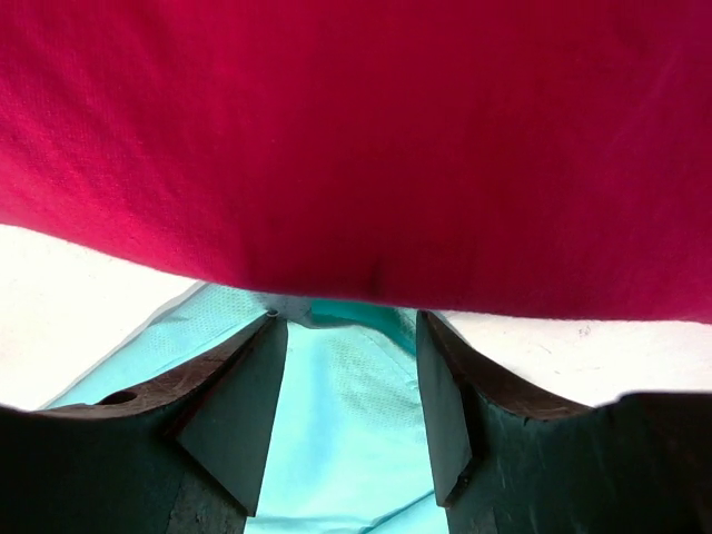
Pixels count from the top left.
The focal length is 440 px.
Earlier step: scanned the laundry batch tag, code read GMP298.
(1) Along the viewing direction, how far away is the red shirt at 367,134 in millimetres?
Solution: Maybe 88 mm.
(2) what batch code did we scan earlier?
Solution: The batch tag code was GMP298.
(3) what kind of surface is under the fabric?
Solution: a plain white surface
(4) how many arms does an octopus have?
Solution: eight
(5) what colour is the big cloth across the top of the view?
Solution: deep red
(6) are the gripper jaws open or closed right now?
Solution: open
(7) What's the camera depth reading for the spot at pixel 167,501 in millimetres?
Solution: The spot at pixel 167,501 sits about 66 mm away.
